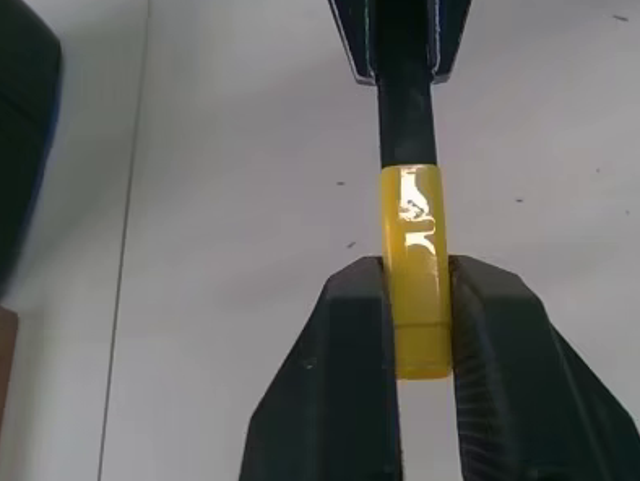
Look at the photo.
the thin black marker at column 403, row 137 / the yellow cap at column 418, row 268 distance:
0.9 inches.
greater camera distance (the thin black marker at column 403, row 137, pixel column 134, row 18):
Pixel column 134, row 18.
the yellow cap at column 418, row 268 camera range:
3.8 inches.
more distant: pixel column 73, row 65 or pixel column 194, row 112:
Pixel column 73, row 65.
